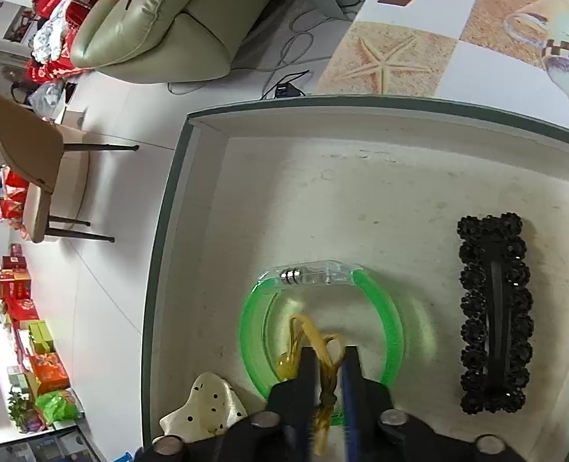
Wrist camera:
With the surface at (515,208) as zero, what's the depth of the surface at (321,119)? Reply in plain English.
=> The surface at (321,119) sits 1.3 inches further back.
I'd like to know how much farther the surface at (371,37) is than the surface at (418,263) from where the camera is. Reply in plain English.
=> The surface at (371,37) sits 1.1 inches further back.
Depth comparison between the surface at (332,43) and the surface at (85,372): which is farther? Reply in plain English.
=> Farther: the surface at (85,372)
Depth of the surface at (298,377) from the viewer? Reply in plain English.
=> Estimated at 3.8 inches.
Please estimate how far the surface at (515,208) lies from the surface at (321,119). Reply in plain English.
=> 3.5 inches or so.
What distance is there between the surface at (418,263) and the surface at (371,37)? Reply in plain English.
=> roughly 5.0 inches
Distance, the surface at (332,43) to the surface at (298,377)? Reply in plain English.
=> My estimate is 38.2 inches.
